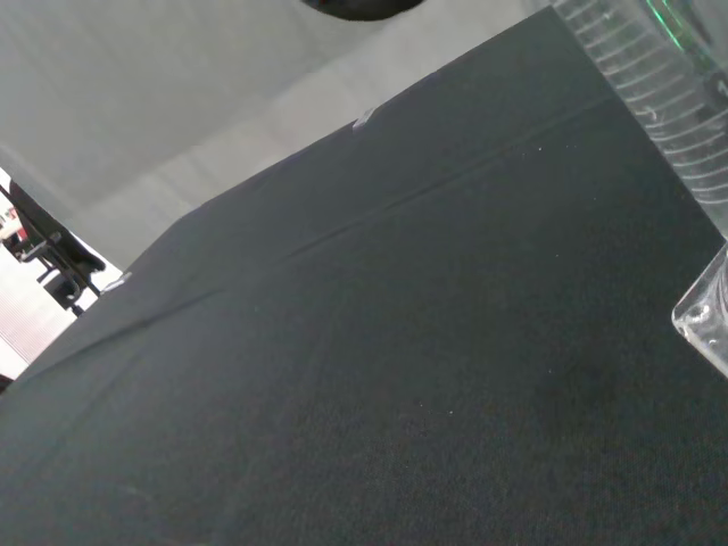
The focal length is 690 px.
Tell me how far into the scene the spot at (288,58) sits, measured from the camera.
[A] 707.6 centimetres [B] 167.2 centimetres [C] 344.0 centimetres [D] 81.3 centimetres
B
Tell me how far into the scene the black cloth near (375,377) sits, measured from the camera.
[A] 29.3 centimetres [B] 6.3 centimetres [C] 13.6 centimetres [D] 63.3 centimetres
A
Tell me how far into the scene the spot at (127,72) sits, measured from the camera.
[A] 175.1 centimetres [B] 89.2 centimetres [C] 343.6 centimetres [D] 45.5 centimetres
A
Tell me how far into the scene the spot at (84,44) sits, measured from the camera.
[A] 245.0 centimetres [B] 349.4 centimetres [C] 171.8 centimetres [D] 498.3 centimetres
C
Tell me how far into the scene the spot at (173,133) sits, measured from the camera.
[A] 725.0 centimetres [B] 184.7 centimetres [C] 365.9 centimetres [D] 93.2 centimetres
B
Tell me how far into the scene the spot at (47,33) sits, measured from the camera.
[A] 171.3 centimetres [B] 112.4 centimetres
A
